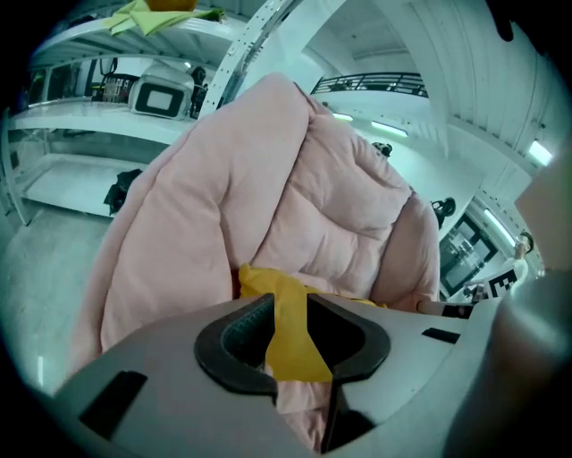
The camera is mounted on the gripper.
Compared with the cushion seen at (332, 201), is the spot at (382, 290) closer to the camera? no
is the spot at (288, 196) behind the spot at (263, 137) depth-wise yes
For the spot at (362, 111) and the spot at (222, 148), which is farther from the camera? the spot at (362, 111)
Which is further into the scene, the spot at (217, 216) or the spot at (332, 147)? the spot at (332, 147)
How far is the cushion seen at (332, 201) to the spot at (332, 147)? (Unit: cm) about 11.5 cm
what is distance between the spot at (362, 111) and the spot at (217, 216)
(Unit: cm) about 532.6 cm
